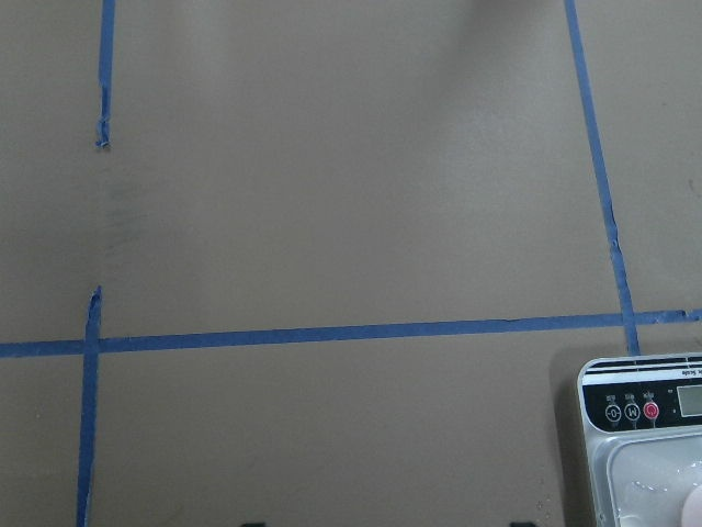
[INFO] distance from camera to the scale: 34 cm
